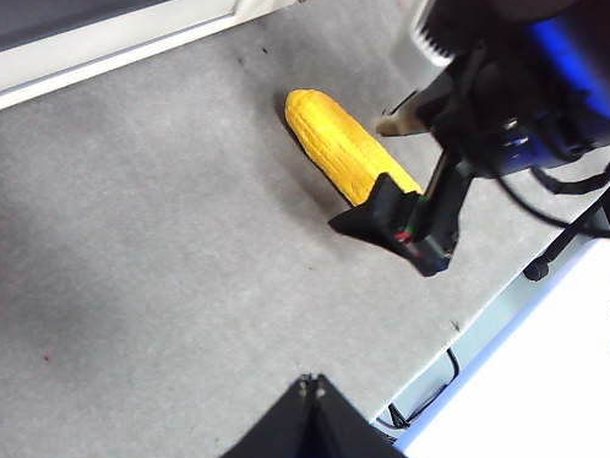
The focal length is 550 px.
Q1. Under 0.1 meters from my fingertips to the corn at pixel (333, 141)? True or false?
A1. False

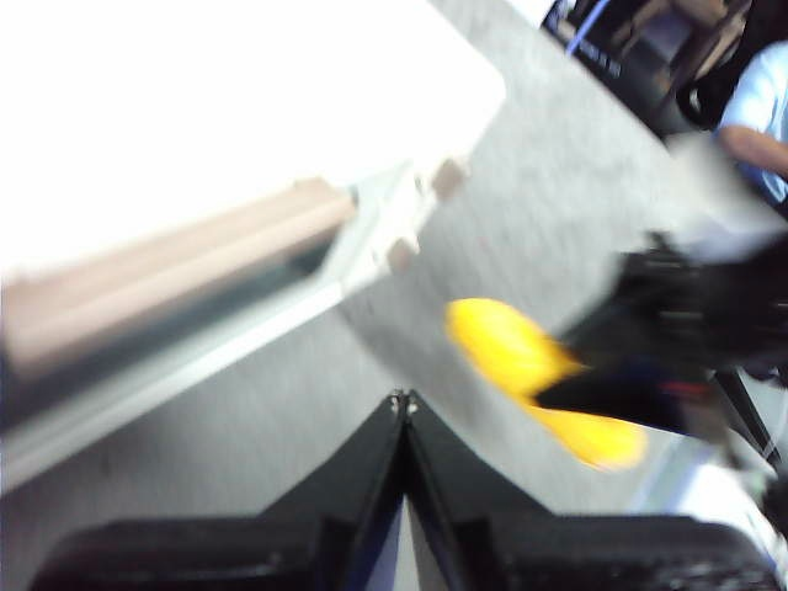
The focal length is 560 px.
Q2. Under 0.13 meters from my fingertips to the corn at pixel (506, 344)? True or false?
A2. False

